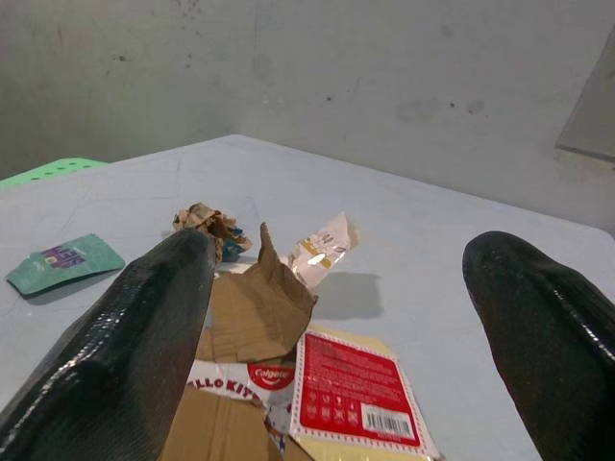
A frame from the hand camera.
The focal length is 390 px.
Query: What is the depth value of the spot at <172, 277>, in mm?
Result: 72 mm
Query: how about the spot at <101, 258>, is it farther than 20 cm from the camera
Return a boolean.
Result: true
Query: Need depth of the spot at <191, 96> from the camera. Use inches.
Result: 37.5 in
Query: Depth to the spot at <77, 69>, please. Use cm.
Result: 107.1 cm
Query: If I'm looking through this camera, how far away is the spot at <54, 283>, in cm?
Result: 33.1 cm
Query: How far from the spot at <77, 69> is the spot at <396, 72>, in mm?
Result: 857 mm
